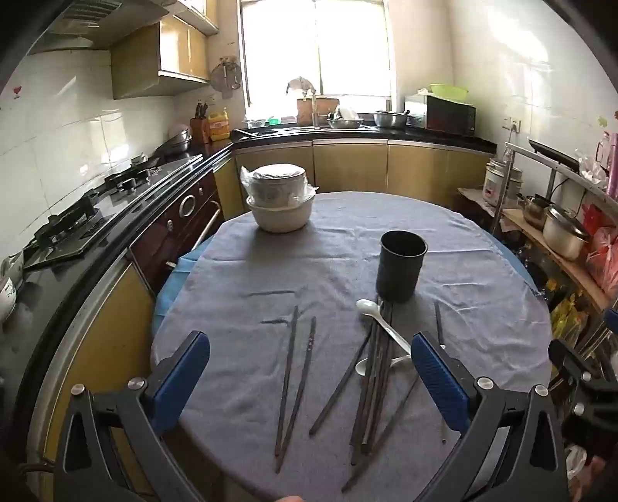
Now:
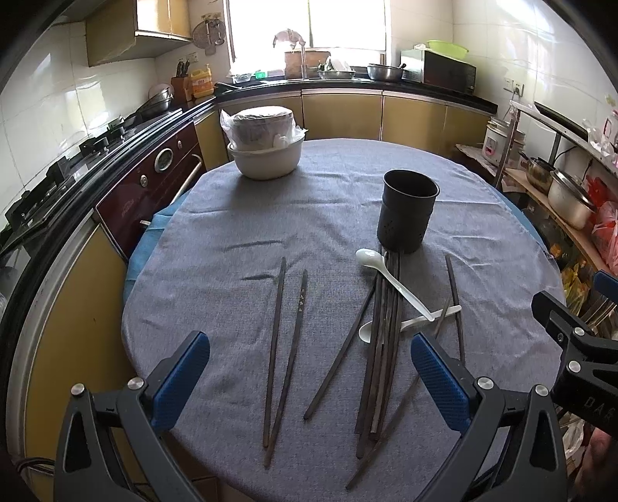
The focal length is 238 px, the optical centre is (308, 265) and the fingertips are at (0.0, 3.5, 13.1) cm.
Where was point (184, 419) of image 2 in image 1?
[206, 431]
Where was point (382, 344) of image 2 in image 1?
[375, 377]
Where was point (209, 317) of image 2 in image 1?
[231, 353]
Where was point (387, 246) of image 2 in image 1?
[384, 297]
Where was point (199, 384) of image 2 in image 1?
[222, 405]
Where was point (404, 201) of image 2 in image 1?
[397, 260]
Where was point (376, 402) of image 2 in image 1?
[367, 421]
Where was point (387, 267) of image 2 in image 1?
[382, 314]
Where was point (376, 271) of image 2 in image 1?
[372, 318]
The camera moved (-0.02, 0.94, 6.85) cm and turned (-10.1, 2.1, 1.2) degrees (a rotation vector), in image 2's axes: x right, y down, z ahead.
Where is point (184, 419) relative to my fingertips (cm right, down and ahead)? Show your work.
In image 1: (206, 431)
Lens distortion: too large to triangulate
Depth by eye ≈ 19.1 cm
Right of the camera ≈ -13.6 cm
Down from the camera ≈ 16.7 cm
Offset = (right, down, depth) − fingertips = (-13.6, 16.7, 19.1) − (0.0, 3.5, 13.1) = (-13.6, 13.2, 6.0) cm
If I closed now, would that point be between the fingertips? no
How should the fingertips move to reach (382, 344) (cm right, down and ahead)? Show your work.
In image 1: (375, 377)
Lens distortion: too large to triangulate
Depth by eye ≈ 23.6 cm
Right of the camera ≈ 7.9 cm
Down from the camera ≈ 8.5 cm
Offset = (right, down, depth) − fingertips = (7.9, 8.5, 23.6) − (0.0, 3.5, 13.1) = (7.9, 5.0, 10.5) cm
If I closed now, would that point be between the fingertips? no
